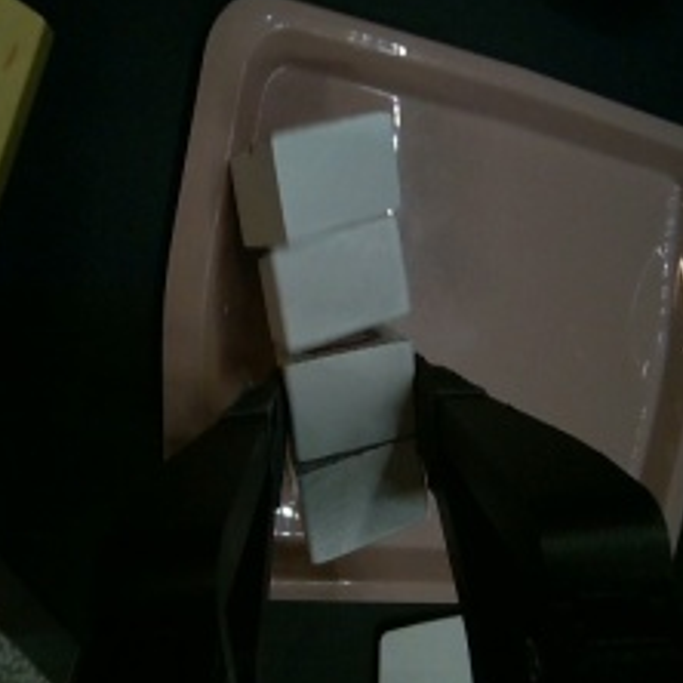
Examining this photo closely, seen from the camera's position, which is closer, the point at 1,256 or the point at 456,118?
the point at 1,256

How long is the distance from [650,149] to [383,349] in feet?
0.48

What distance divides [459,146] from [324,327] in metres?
0.09

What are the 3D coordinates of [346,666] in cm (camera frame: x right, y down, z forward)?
(0.2, 9.6, 19.1)

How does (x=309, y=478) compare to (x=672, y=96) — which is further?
(x=672, y=96)

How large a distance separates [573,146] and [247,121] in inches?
5.18

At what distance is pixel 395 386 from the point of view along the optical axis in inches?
5.31

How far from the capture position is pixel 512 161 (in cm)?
19.2

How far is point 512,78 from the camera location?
0.18 meters

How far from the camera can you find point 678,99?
0.696ft

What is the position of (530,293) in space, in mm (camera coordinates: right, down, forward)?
(77, -15, 199)

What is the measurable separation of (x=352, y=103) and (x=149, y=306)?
0.09 metres

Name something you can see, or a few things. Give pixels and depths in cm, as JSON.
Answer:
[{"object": "white sushi roll", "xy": [343, 404], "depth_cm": 13.2}, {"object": "pink tray", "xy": [564, 158], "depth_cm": 19.8}]

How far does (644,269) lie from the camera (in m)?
0.21

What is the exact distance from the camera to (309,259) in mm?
129

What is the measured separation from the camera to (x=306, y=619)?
0.608 ft

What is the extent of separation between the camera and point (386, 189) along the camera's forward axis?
0.13 m

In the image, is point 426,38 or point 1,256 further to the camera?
point 426,38
